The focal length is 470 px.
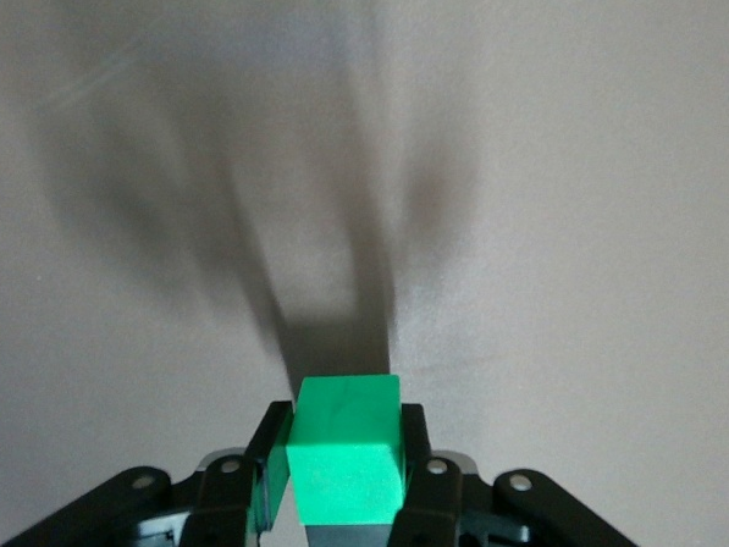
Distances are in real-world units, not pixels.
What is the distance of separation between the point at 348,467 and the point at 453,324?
72 millimetres

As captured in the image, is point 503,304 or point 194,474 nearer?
point 194,474

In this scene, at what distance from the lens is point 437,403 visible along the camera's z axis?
0.658 ft

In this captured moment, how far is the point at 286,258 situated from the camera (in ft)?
0.562

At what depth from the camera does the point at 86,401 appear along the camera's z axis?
0.199 metres

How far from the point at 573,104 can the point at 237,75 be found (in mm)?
105

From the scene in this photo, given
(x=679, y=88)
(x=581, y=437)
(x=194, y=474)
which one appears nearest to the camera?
(x=194, y=474)

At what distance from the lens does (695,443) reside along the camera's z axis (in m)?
0.210

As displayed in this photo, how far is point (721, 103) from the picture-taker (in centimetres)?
14.8

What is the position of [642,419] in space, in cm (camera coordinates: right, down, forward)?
(12.3, 6.4, 20.4)

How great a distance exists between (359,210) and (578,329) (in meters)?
0.099

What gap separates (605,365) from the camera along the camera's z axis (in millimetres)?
192

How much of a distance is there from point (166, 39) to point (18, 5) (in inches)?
1.57

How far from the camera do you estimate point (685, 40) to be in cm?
14.0

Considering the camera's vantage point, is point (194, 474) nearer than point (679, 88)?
Yes

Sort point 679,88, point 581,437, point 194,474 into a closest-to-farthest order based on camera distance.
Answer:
point 194,474
point 679,88
point 581,437

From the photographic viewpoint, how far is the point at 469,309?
0.594 ft

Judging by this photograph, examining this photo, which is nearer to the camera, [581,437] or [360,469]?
[360,469]

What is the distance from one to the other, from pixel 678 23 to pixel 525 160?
0.189 ft

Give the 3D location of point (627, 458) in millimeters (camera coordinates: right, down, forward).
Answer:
(121, 85, 214)

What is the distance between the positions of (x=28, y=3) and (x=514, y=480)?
18.1 cm

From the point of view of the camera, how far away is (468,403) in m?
0.201

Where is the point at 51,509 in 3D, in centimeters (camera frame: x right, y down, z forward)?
(-14.8, 11.2, 22.7)
